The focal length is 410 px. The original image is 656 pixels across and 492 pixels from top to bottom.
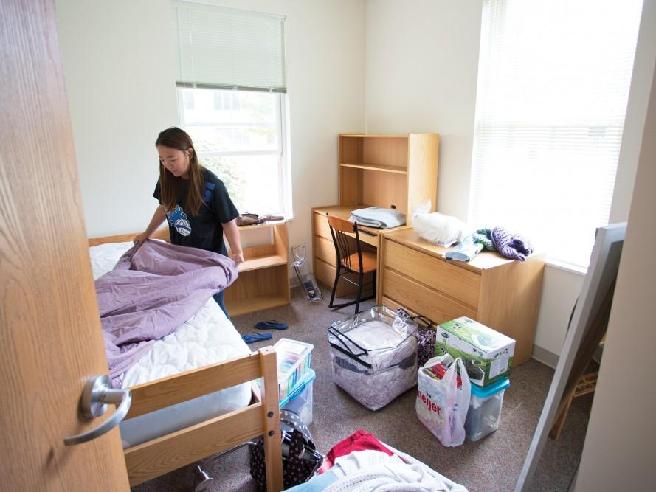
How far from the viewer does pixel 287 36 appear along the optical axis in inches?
134

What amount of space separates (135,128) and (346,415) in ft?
8.10

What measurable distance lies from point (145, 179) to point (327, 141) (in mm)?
1616

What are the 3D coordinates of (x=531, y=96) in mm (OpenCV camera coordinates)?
(1247, -919, 2561)

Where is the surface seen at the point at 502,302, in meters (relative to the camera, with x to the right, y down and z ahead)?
(1.03, 0.33, 2.46)

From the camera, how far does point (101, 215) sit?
3001 millimetres

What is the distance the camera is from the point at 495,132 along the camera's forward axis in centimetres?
282

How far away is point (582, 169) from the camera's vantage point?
2.36 meters

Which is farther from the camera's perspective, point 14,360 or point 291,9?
point 291,9

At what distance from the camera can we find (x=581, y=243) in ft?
7.93

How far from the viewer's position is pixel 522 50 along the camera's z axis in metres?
2.57

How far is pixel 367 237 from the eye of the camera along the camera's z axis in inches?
127

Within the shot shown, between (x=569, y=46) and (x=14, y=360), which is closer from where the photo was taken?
(x=14, y=360)

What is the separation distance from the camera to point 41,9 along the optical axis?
624 mm

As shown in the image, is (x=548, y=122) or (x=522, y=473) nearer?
(x=522, y=473)

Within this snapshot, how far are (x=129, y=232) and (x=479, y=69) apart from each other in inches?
110

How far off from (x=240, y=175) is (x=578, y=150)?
8.18 ft

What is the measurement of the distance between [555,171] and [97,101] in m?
3.05

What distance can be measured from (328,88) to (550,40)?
183 cm

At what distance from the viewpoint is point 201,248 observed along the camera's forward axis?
2222 mm

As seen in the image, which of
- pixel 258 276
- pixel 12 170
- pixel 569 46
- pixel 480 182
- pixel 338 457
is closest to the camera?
pixel 12 170

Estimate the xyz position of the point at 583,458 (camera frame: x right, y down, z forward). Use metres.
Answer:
(0.66, 0.55, 1.09)

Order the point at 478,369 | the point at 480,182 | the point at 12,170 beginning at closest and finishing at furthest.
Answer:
the point at 12,170 < the point at 478,369 < the point at 480,182
